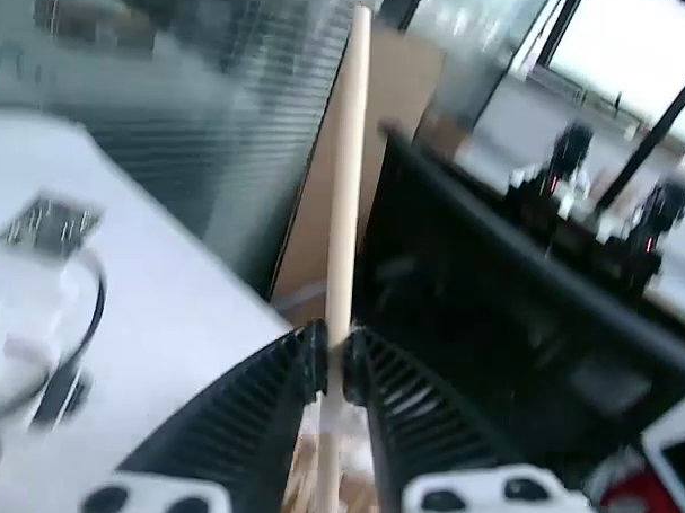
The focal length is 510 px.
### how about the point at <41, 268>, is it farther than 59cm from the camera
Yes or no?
No

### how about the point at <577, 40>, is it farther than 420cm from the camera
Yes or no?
No

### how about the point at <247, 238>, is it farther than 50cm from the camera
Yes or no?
Yes

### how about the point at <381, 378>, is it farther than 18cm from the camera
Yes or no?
No

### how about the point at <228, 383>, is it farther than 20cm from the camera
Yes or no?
No

